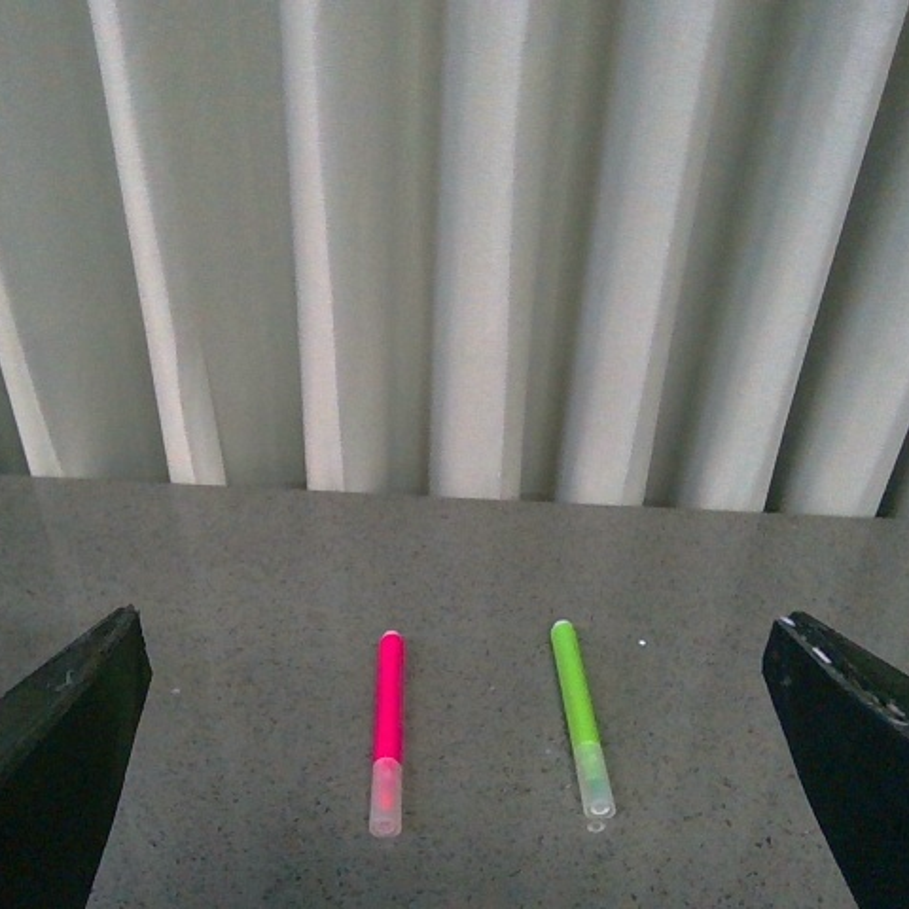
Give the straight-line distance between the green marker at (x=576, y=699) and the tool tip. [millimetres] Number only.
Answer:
365
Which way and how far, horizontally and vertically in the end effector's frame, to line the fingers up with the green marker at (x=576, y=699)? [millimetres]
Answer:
103 to the right, 264 down
